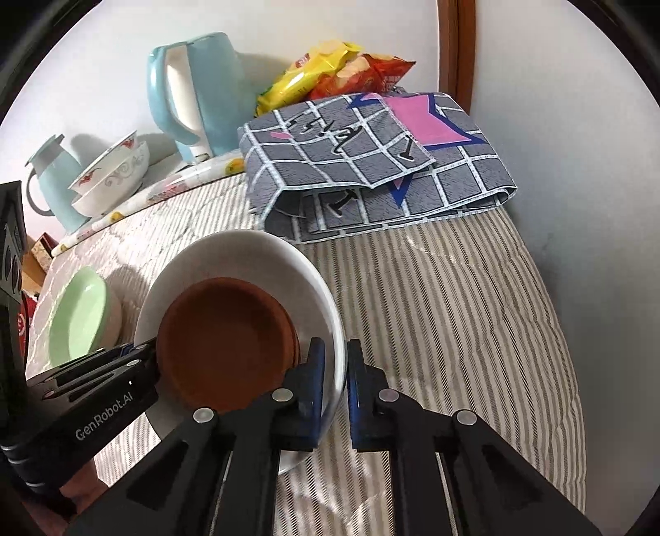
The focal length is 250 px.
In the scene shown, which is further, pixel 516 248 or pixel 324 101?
pixel 324 101

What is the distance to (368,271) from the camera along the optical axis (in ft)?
0.664

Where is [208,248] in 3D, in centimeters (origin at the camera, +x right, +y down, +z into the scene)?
(-6.9, -1.8, 12.6)

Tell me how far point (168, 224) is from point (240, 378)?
0.264 metres

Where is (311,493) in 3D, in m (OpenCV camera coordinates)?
(-0.015, 0.137, 0.121)

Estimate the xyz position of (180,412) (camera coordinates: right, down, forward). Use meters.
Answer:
(-0.078, 0.067, 0.099)

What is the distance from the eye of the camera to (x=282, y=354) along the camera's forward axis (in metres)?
0.114

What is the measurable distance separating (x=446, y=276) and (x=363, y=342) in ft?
0.282

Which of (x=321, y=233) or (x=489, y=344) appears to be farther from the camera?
(x=321, y=233)

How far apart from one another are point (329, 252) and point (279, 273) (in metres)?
0.093

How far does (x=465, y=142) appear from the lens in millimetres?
211

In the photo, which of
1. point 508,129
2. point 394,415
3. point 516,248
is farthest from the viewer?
point 508,129

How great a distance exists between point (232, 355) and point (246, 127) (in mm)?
248

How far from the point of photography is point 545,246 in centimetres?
28.3

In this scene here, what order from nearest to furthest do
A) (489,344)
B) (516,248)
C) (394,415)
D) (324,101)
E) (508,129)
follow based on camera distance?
1. (394,415)
2. (489,344)
3. (516,248)
4. (324,101)
5. (508,129)

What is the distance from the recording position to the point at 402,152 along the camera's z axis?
0.223 meters

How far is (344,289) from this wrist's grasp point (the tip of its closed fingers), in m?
0.074

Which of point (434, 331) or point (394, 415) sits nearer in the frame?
point (394, 415)

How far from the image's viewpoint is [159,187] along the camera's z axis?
28.7 centimetres

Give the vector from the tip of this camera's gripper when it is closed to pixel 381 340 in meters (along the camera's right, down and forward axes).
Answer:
(0.031, 0.005, 0.042)

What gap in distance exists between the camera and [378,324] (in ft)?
0.584

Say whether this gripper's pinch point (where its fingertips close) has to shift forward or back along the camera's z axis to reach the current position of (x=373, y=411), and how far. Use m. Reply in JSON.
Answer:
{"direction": "back", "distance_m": 0.056}

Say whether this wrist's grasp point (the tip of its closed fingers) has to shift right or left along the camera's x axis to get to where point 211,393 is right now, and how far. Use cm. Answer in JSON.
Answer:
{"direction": "left", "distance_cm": 6.3}

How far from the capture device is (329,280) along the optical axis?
0.201 meters

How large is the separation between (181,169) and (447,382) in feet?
1.581

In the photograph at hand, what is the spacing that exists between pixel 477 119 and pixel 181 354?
552mm

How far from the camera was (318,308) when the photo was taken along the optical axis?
0.384 feet
